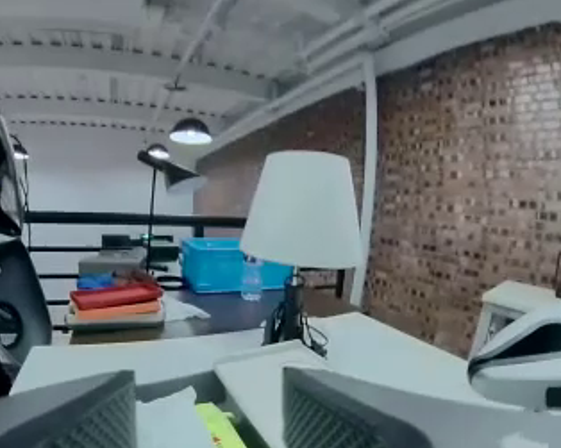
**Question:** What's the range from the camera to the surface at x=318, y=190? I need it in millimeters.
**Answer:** 422 millimeters

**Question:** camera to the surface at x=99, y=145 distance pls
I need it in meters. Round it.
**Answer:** 4.43 meters

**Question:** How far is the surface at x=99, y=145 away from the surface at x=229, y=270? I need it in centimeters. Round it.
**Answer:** 518 centimeters

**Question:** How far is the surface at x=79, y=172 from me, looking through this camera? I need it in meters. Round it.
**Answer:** 4.22 meters

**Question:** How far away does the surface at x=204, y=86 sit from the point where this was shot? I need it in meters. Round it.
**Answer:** 3.33 meters

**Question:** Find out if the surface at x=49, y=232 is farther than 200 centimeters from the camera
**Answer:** yes

